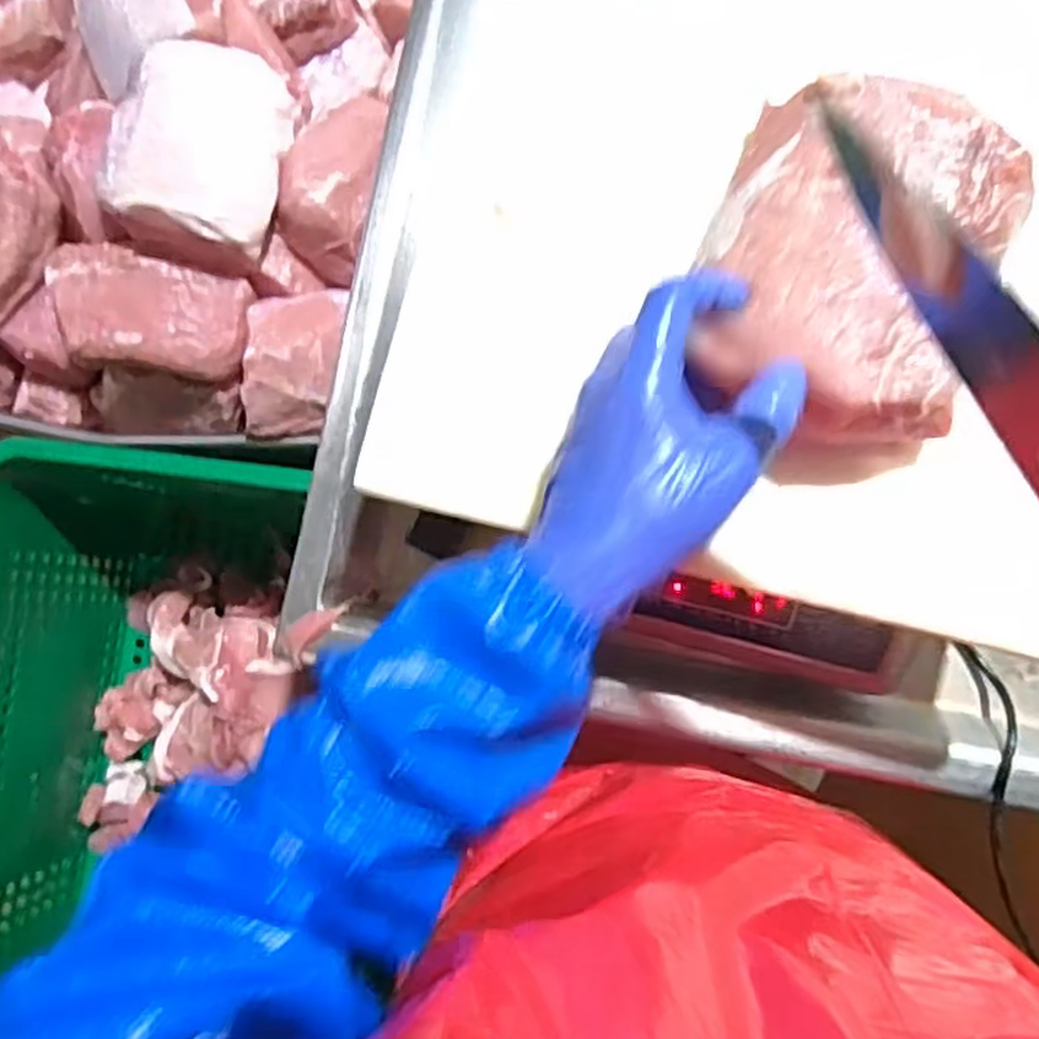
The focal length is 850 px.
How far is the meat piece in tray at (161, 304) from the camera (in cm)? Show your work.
Edges: (45, 287), (247, 315)
Real size ≈ 16.3 cm
Size in pixels = sqrt((247 - 45)^2 + (315 - 287)^2) = 204 px
Distance = focal length * real size / size in pixels = 850 * 16.3 / 204 = 67.9 cm
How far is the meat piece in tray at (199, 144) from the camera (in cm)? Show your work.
Edges: (227, 46), (168, 259)
Real size ≈ 17.4 cm
Size in pixels = sqrt((227 - 168)^2 + (259 - 46)^2) = 221 px
Distance = focal length * real size / size in pixels = 850 * 17.4 / 221 = 66.9 cm
